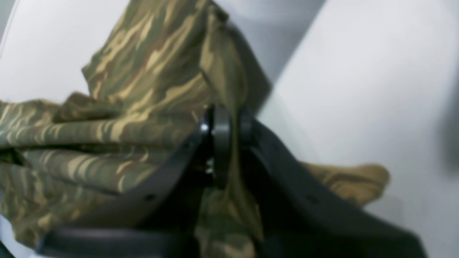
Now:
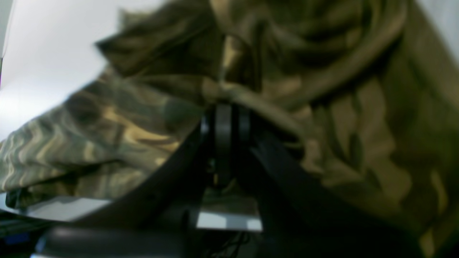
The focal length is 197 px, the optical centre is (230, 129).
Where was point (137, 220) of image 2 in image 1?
on the gripper
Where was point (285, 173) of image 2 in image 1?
on the gripper
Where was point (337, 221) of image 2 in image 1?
on the gripper
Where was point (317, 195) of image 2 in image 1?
on the gripper
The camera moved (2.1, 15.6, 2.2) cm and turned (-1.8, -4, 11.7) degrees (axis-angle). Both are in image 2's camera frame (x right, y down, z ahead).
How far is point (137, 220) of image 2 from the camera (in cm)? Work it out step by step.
Same point in image 1: it moves with the camera, so can't triangulate
Depth ≈ 5.0 cm
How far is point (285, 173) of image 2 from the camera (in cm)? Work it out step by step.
Same point in image 1: it moves with the camera, so can't triangulate
Depth ≈ 6.7 cm
